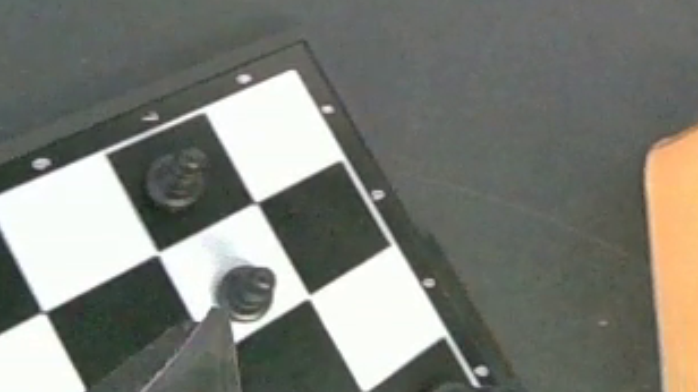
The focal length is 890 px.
Find the true width of the tiny black pawn at pixel [180, 173].
16 millimetres
